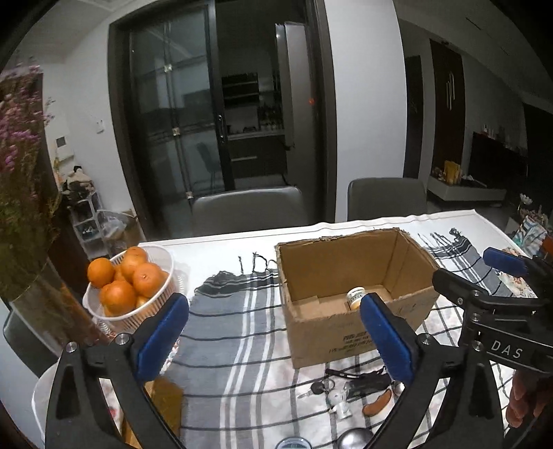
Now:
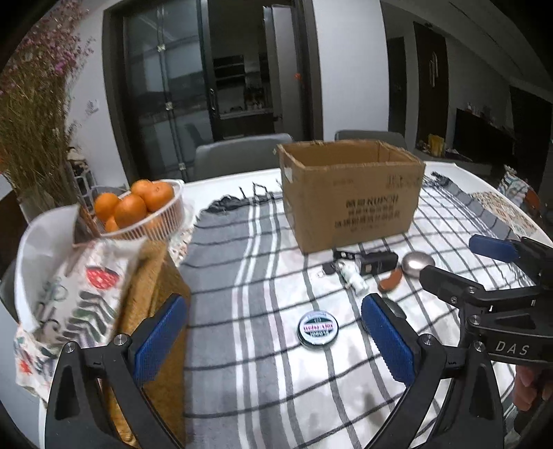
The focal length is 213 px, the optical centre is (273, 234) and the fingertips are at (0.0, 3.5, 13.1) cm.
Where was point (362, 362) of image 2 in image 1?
out of view
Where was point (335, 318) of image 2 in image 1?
[310, 444]
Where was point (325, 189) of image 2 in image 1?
[320, 334]
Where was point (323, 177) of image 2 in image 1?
[318, 326]
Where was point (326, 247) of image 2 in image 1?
[319, 362]
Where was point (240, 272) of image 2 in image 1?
[229, 380]
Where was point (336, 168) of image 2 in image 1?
[335, 315]
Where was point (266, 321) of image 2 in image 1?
[250, 435]
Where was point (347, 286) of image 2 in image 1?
[331, 411]
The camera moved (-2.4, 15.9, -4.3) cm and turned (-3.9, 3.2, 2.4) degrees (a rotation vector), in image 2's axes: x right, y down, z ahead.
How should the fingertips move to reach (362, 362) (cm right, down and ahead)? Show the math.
Match in image 1: out of view, so can't triangulate
Depth ≈ 19.6 cm
Right of the camera ≈ 10.1 cm
Down from the camera ≈ 14.5 cm
From the fingertips = (right, down, depth) − fingertips = (10.1, 14.5, 19.6) − (0.0, 3.5, 13.1) = (10.1, 11.0, 6.5) cm
Would the fingertips close on that exact spot? no
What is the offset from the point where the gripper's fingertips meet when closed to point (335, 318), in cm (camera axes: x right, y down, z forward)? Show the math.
Match in image 1: (310, 444)
Lens distortion: too large to triangulate
Depth ≈ 23.1 cm
Right of the camera ≈ 7.3 cm
Down from the camera ≈ 10.0 cm
From the fingertips = (right, down, depth) − fingertips = (7.3, 10.0, 23.1) − (0.0, 3.5, 13.1) = (7.3, 6.5, 10.0) cm
Would the fingertips close on that exact spot? no
